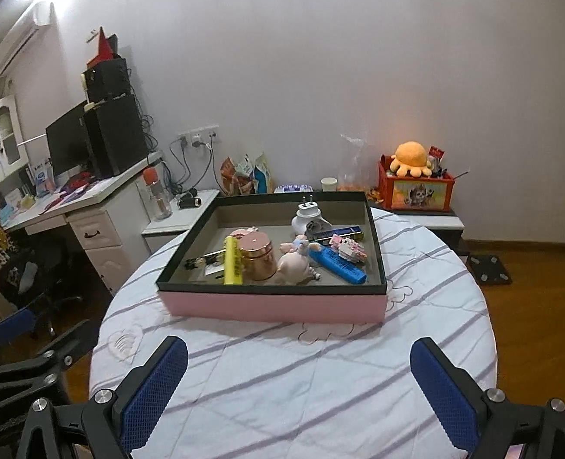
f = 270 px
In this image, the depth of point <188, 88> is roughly 46.1 in.
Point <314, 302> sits 11.0 in from the camera.
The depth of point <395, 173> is 43.1 in.
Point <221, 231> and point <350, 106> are 37.4 in apart.
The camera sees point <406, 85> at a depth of 40.1 in.
